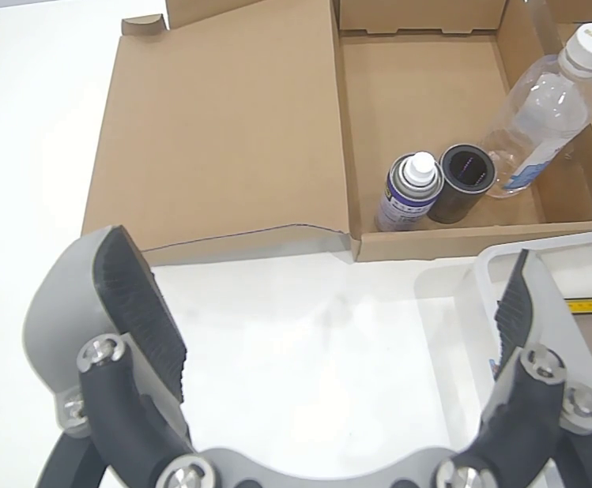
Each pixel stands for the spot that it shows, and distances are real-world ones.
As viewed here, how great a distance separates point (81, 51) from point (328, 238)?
1.323 feet

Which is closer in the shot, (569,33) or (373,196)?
(373,196)

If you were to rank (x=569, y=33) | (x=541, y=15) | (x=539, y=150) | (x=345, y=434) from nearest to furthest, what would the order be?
1. (x=539, y=150)
2. (x=345, y=434)
3. (x=541, y=15)
4. (x=569, y=33)

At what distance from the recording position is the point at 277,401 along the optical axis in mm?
336

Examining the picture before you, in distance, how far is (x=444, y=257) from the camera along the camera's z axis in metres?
0.360

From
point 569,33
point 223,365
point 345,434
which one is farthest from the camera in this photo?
point 569,33

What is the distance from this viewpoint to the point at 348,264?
371mm

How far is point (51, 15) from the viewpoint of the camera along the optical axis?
50.6 cm

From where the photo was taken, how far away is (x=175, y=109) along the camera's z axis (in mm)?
417

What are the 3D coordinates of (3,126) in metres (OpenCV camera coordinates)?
(-0.345, -0.138, 0.451)

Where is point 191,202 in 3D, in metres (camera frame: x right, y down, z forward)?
(-0.100, -0.040, 0.369)

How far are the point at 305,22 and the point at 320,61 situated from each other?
0.203 feet

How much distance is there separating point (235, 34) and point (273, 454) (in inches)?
17.11

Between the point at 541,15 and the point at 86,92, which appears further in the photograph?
the point at 86,92

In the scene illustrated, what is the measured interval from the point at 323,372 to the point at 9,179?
399 mm

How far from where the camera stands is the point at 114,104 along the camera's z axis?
44.5cm

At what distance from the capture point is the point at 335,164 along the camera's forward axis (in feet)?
1.094

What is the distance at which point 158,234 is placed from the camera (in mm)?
367

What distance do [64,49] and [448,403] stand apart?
0.602 meters

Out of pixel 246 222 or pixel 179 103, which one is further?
pixel 179 103

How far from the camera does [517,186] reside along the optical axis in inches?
13.76

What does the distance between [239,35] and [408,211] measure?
29.0cm

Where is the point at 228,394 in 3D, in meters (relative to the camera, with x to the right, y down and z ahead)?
(-0.059, 0.133, 0.341)
